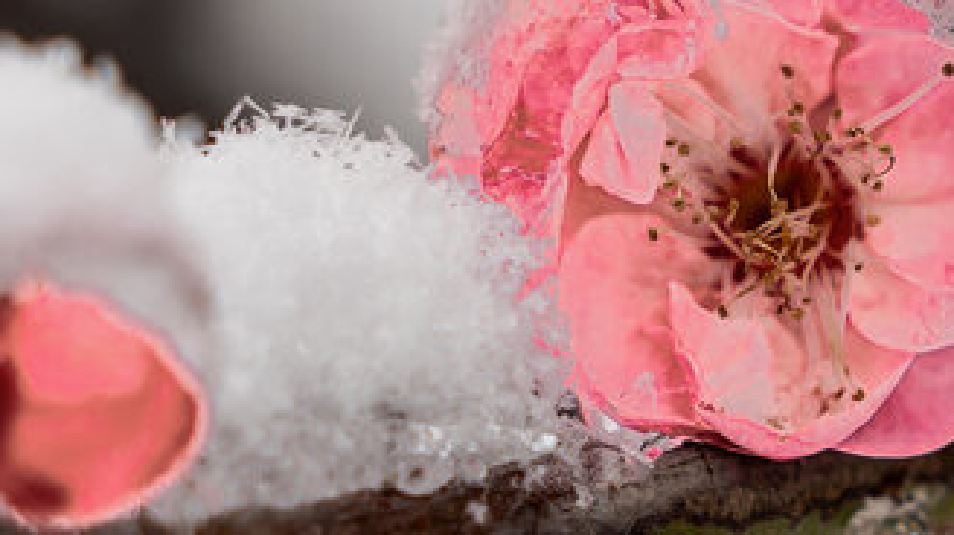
Could you estimate how far the flower center is from the camera?

9.6 centimetres.

What's the distance from my viewpoint to the pink petal at x=940, y=193?

8.9 centimetres.

What's the camera's distance to the surface at x=56, y=489?

6.7 centimetres.

Distance between the surface at x=56, y=489 and the flower center at x=780, y=207 please

3.9 centimetres.

What's the depth of the surface at x=33, y=495 in this frame?

6.7 centimetres.

Depth reading at the surface at x=833, y=405?

8.6 centimetres.

